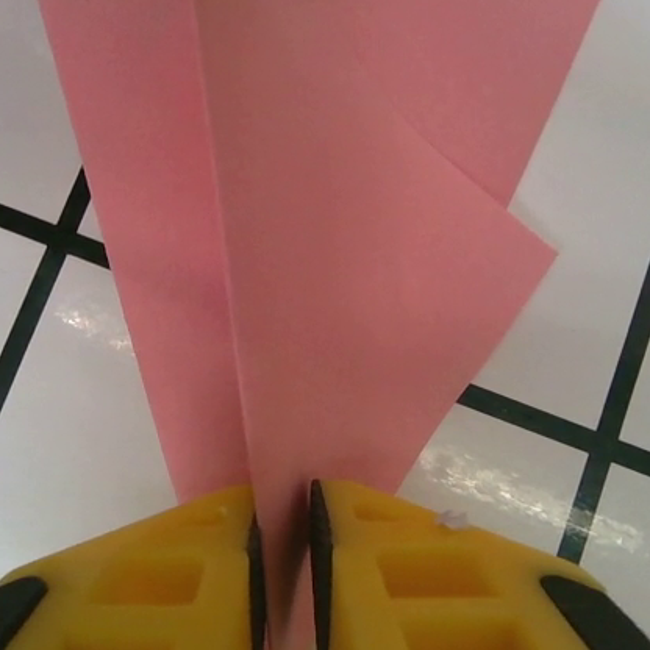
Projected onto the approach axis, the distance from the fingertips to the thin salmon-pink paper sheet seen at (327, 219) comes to 1.2 inches.
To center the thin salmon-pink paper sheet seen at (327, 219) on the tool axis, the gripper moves 0.2 inches to the right and 1.4 inches up.
